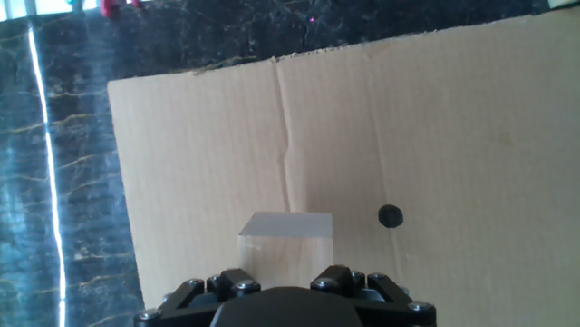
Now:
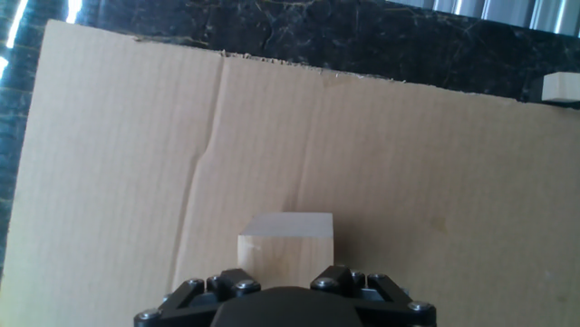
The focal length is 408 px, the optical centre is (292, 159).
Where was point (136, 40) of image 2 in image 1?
[194, 74]
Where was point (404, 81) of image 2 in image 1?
[435, 30]
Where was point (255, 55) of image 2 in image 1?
[300, 52]
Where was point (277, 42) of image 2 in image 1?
[314, 34]
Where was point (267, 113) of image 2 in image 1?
[329, 97]
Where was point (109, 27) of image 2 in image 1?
[163, 71]
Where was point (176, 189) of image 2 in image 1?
[273, 190]
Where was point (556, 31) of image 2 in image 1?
out of view
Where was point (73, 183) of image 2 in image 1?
[182, 216]
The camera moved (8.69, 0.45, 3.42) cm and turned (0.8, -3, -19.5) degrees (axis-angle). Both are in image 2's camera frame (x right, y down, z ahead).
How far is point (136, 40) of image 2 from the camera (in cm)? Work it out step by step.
Same point in image 1: (194, 74)
Lens distortion: small
Without the rotation = (194, 74) rotated by (-0.8, 3, 19.5) degrees = (249, 57)
Disparity in x = 249 - 136 = 113 px
Pixels from centre = 249 - 292 = -43 px
Depth = (focal length * move right - pixels from centre * move ahead) / disparity = (408 * 8.69 - (-43) * 3.42) / 113 = (3545.52 - (-147.06)) / 113 = 3692.58 / 113 = 32.7 cm
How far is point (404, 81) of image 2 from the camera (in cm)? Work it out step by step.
Same point in image 1: (435, 30)
Lens distortion: small
Without the rotation = (435, 30) rotated by (-0.8, 3, 19.5) degrees = (493, 93)
Disparity in x = 493 - 404 = 89 px
Pixels from centre = 493 - 292 = 201 px
Depth = (focal length * move right - pixels from centre * move ahead) / disparity = (408 * 8.69 - 201 * 3.42) / 89 = (3545.52 - 687.42) / 89 = 2858.1 / 89 = 32.1 cm
